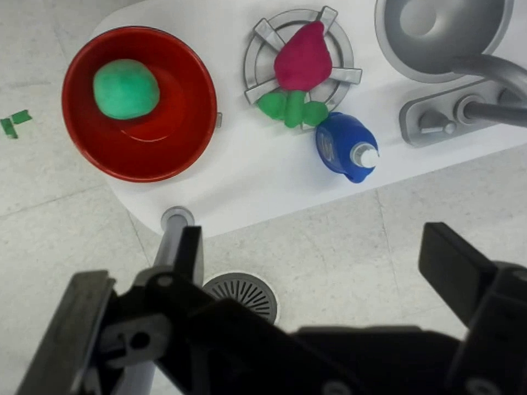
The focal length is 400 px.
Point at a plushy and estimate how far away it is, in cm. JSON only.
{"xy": [126, 89], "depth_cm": 40.0}
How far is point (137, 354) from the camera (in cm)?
11.4
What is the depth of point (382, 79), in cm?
48.4
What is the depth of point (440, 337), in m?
0.094
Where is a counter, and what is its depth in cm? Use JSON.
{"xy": [252, 173], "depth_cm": 50.7}
